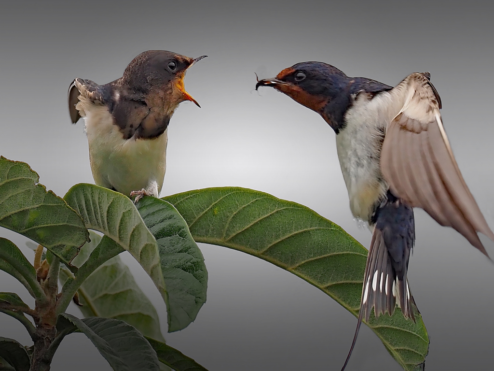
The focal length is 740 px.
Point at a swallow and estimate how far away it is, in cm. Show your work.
Pixel: (131, 120)
Opposite edges: (109, 187), (156, 50)
Size in pixels = √((156 − 109)² + (187 − 50)²) = 145 px
Real size ≈ 6.9 cm
Distance from the camera = focal length × real size / size in pixels = 740 × 6.9 / 145 = 35.2 cm
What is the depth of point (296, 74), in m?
0.322
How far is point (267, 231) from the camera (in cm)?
29.8
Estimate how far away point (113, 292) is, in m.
0.361
